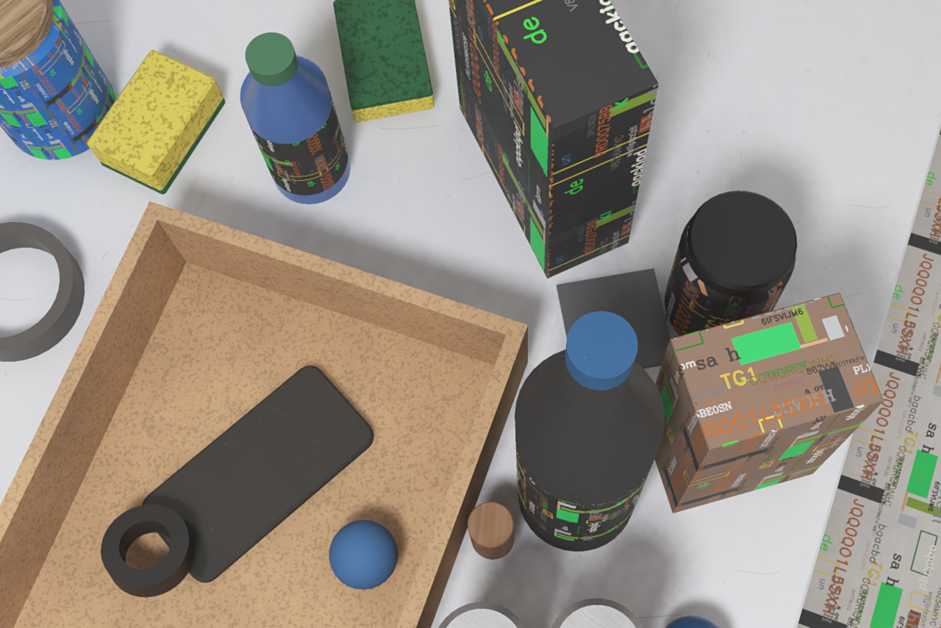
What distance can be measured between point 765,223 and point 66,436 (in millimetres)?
449

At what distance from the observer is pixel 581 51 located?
0.67 m

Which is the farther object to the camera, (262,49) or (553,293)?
(553,293)

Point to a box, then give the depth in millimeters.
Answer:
[760, 401], 642 millimeters

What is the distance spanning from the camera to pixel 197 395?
2.738ft

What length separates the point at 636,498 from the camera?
70.4 cm

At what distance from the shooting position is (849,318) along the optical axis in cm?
65.5

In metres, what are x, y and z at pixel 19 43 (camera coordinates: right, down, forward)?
(-0.283, -0.170, 0.778)

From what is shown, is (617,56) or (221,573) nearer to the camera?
(617,56)

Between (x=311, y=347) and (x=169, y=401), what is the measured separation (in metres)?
0.10

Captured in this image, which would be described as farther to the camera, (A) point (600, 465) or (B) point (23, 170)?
(B) point (23, 170)

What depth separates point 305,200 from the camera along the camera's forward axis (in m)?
0.88

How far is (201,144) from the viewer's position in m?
0.90

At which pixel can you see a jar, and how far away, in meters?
(730, 262), 0.732 meters

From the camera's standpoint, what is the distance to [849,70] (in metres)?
0.90

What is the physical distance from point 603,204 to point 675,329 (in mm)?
108

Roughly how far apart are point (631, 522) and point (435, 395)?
15.2 cm

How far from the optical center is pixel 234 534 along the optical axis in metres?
0.79

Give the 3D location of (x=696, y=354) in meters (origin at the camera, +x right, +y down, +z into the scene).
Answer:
(0.119, 0.021, 0.652)
